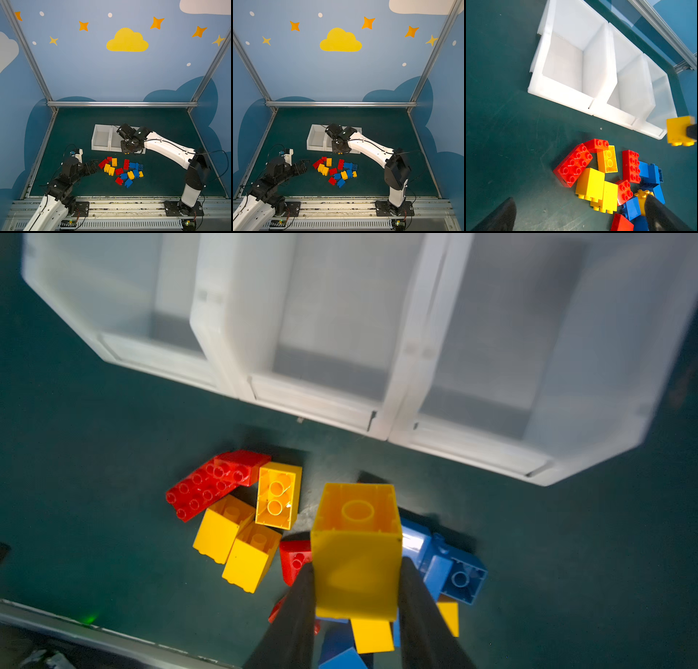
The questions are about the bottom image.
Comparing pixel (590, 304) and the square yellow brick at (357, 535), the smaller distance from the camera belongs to the square yellow brick at (357, 535).
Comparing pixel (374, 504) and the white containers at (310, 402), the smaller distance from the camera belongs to pixel (374, 504).
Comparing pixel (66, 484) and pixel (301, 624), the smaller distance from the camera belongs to pixel (301, 624).
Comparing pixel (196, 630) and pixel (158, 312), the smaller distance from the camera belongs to pixel (158, 312).
